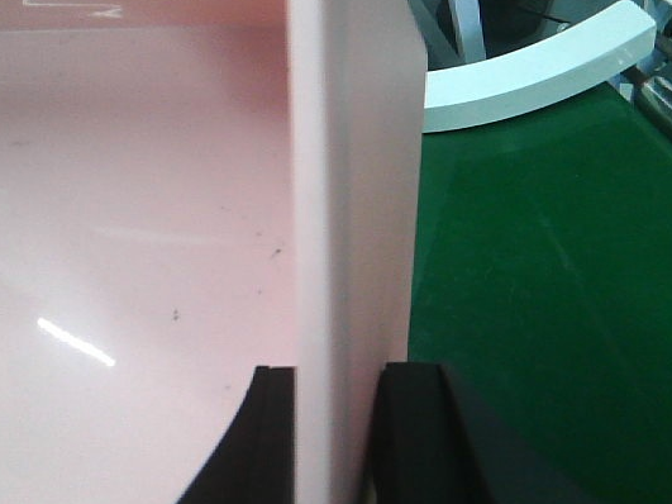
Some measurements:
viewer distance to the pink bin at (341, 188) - 9.0 centimeters
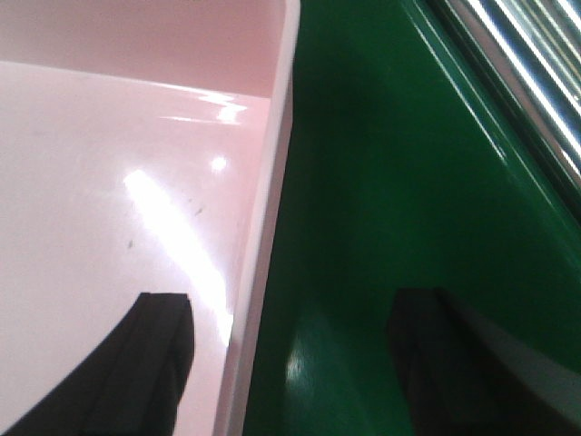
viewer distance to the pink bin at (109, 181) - 24.2 centimeters
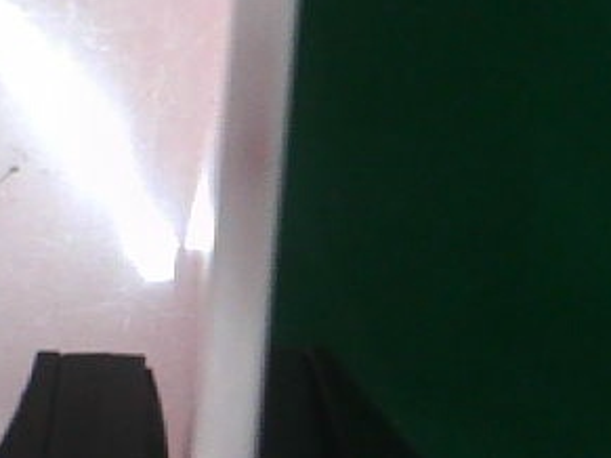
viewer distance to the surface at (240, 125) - 19.4 centimeters
